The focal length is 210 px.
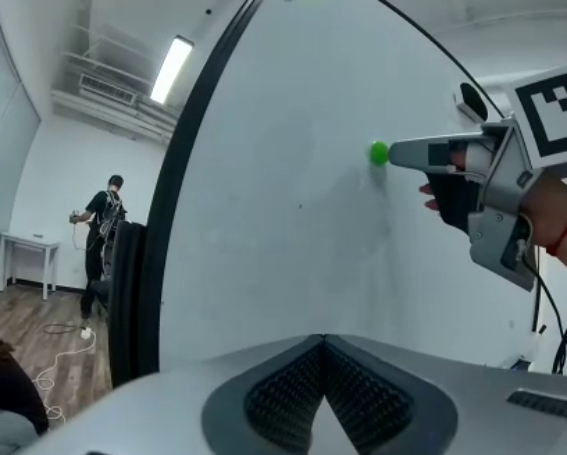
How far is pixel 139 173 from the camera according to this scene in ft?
10.361

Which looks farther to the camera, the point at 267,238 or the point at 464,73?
the point at 464,73

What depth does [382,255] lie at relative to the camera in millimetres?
228

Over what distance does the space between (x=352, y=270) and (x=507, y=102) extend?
54.45 inches

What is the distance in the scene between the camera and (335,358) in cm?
8.7

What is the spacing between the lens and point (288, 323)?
7.45 inches

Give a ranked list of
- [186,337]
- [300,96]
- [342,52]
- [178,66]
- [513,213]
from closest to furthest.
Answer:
[513,213] < [186,337] < [300,96] < [342,52] < [178,66]

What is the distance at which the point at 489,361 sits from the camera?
30.8 centimetres

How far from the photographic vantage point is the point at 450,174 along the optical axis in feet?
0.450

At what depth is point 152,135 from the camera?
3176mm

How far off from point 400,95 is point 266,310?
362 mm

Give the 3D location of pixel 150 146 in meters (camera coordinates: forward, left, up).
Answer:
(3.232, 2.243, 1.314)

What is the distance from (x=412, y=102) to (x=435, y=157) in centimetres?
21.8

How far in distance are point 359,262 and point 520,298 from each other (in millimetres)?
717

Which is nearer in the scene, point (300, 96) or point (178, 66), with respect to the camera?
point (300, 96)

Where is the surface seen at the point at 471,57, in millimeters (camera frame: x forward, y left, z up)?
(936, -1360, 1357)

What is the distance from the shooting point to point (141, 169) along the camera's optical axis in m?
3.168

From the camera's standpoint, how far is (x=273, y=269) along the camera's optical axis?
0.628 ft

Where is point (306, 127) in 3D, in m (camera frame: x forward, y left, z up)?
(0.216, -0.022, 0.109)

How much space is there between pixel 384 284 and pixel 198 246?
203mm

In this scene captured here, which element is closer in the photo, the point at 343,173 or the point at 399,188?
the point at 343,173

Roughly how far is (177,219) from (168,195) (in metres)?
0.021

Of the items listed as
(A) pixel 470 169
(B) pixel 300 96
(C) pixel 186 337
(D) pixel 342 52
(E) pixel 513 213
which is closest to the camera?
(E) pixel 513 213
